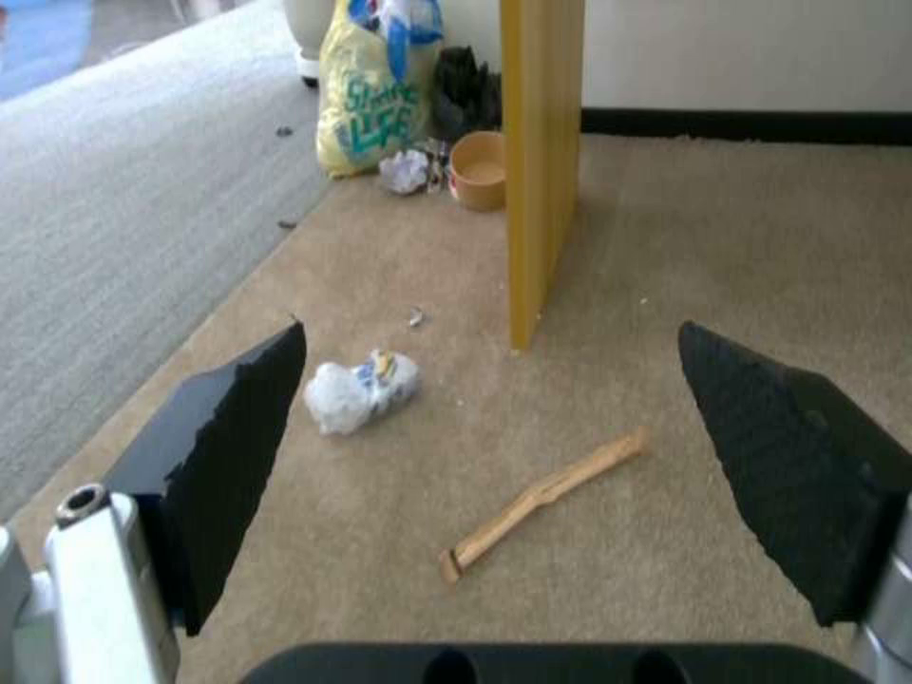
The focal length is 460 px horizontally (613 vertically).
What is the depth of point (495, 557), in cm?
47.8
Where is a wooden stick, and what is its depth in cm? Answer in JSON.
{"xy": [541, 503], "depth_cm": 50.4}
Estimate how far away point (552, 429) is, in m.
0.571
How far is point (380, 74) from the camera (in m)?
1.023
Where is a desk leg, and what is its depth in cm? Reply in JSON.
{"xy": [541, 172], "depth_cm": 62.1}
